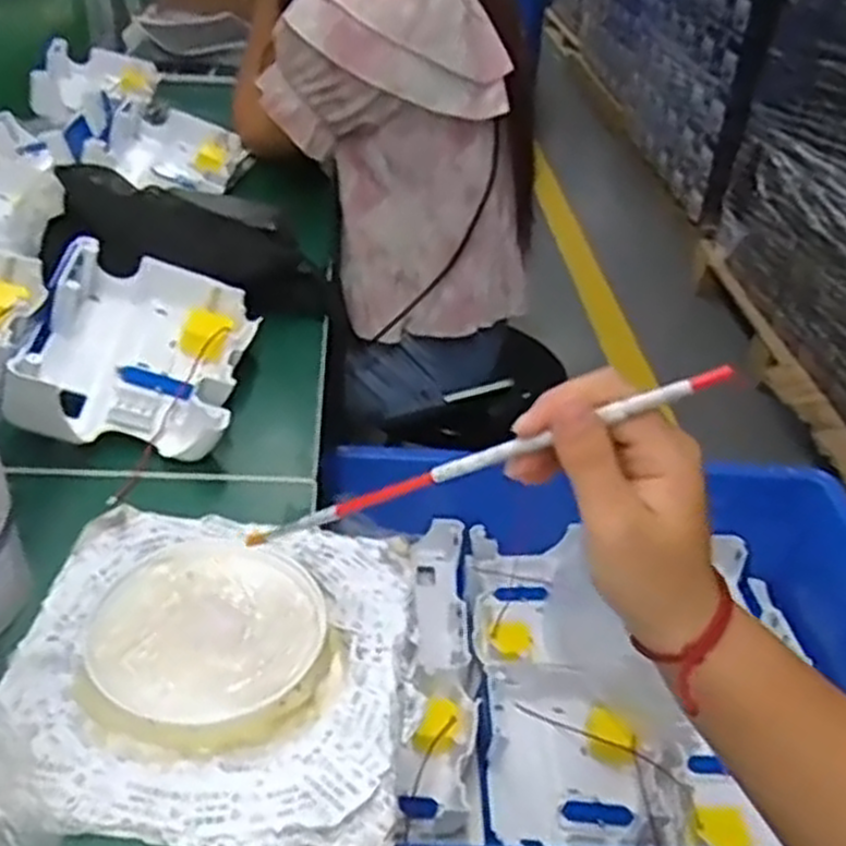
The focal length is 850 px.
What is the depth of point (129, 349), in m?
0.570
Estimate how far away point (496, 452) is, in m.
0.362
